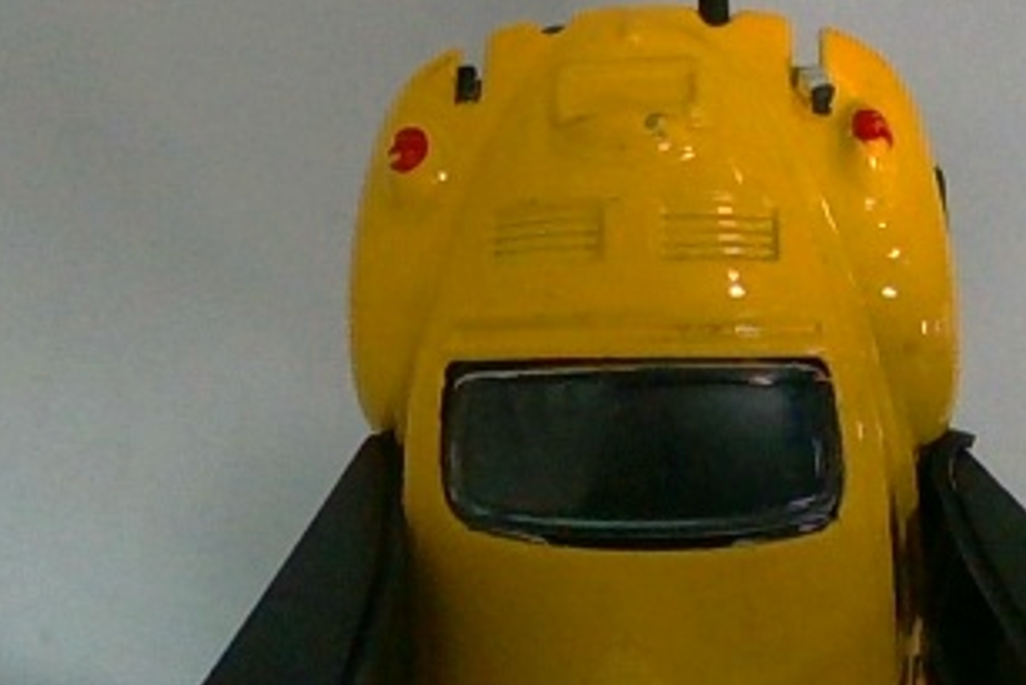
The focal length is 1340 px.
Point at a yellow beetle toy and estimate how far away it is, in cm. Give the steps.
Location: (650, 526)
Opposite edges: (406, 469), (914, 469)
Apparent size = 914 - 406 = 508 px
Actual size ≈ 3.3 cm
Depth = focal length × actual size / apparent size = 1340 × 3.3 / 508 = 8.7 cm
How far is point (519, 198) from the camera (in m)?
0.09
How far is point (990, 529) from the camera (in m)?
0.08
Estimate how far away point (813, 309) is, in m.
0.08
